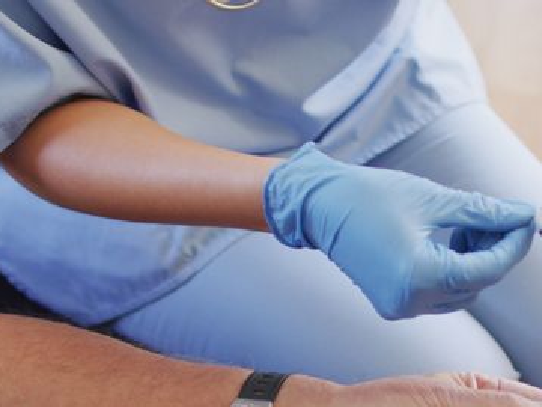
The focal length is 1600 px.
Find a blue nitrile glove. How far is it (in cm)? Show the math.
Position in the image: (395, 231)
Edge pixels: (265, 195), (518, 261)
Apparent size = sqrt((518 - 265)^2 + (261 - 195)^2) = 261 px
Physical size ≈ 14.6 cm
Distance from the camera = focal length * physical size / apparent size = 1600 * 14.6 / 261 = 89.5 cm
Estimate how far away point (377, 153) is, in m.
1.111
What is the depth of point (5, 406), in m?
0.908
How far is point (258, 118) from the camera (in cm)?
106.4
